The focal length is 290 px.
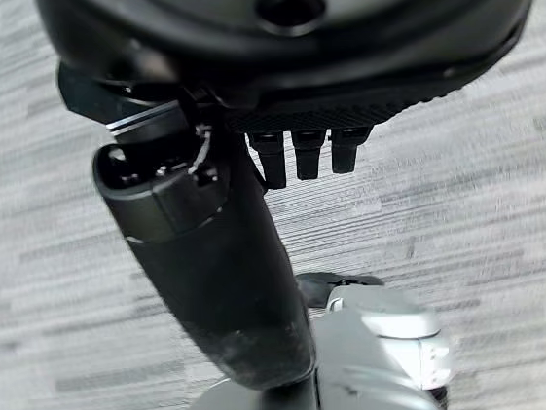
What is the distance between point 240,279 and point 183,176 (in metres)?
0.035

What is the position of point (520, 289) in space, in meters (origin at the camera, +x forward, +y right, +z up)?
(0.524, 0.442, -0.152)

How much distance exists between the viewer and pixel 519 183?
53.9 centimetres

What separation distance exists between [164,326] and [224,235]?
631 millimetres

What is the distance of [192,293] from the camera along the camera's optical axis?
0.271 feet

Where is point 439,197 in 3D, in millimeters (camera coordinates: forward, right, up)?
(560, 316, 15)

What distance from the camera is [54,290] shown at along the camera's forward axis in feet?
2.211

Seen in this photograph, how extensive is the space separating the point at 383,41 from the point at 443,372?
34.2 cm

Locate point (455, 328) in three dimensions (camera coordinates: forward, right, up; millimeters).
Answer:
(535, 330, -225)

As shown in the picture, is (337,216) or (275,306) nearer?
(275,306)

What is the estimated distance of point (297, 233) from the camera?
1.964 feet

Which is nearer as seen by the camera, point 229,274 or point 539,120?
point 229,274

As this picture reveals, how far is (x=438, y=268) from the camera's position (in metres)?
0.548

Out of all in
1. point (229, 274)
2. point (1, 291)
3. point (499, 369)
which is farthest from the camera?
point (1, 291)

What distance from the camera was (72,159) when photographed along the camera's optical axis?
703 mm

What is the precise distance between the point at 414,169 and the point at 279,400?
541mm

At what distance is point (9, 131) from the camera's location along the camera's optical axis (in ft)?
2.518

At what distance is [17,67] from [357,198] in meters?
0.938

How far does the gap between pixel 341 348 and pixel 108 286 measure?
23.72 inches

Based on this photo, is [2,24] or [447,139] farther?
[2,24]

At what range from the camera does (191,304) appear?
85mm

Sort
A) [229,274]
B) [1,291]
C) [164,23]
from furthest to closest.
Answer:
1. [1,291]
2. [229,274]
3. [164,23]

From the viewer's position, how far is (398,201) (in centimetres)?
57.2
